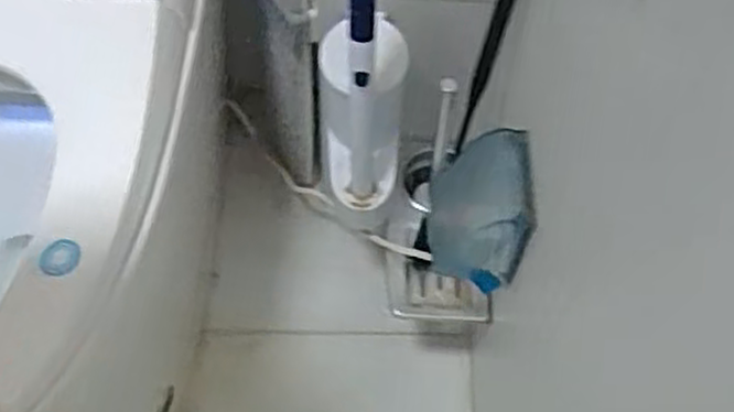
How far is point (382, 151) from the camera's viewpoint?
0.88 m

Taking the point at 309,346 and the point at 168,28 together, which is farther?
the point at 309,346

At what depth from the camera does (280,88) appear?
100.3 cm

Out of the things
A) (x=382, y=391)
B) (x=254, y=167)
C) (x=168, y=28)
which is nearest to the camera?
(x=168, y=28)

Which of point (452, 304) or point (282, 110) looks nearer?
point (452, 304)

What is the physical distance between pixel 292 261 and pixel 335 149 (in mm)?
253

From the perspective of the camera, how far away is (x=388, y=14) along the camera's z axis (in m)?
0.84

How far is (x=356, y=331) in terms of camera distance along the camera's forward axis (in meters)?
1.05

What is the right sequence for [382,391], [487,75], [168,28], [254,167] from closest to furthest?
[168,28]
[487,75]
[382,391]
[254,167]

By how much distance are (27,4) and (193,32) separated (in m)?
0.14

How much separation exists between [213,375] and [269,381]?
0.07 m

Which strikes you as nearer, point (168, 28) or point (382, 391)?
point (168, 28)

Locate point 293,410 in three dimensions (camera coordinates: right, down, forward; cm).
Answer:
(-8.8, 24.5, 101.1)

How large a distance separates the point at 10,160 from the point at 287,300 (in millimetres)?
374

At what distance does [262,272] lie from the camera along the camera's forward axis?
3.595ft

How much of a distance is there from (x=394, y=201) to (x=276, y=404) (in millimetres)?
289

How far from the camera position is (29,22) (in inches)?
29.64

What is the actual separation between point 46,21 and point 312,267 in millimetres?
469

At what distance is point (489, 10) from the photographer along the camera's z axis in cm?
80.6

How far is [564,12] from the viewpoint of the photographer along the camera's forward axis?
0.77 m

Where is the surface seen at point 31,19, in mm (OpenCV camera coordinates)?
(-295, -164, 752)

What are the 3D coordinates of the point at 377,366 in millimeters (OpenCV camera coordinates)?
(13, 196, 1026)

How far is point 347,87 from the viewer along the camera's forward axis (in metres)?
0.81
